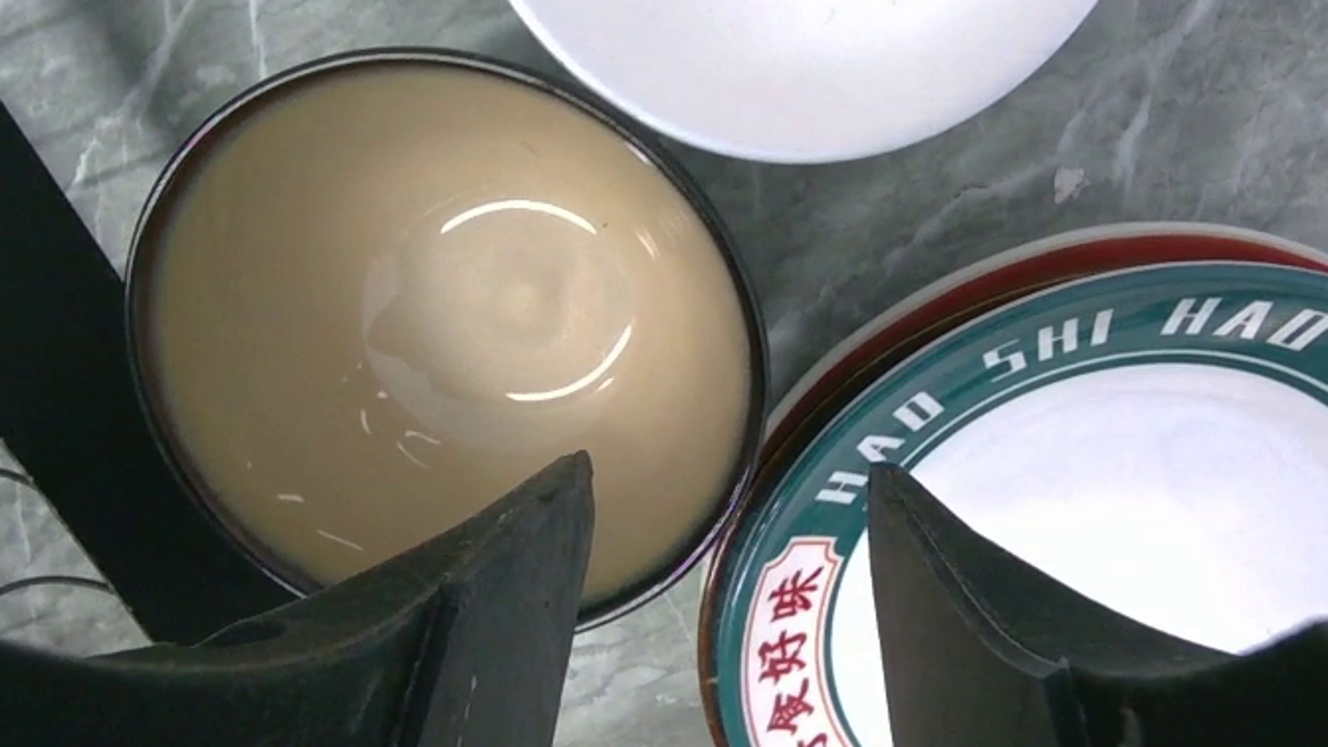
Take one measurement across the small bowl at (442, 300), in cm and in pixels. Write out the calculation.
Real size ≈ 12.1 cm
Edge pixels: (128, 293), (766, 369)
Apparent size = √((766 - 128)² + (369 - 293)²) = 643 px
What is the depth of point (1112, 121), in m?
0.215
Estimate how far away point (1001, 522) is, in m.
0.209
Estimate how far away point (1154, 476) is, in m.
0.205
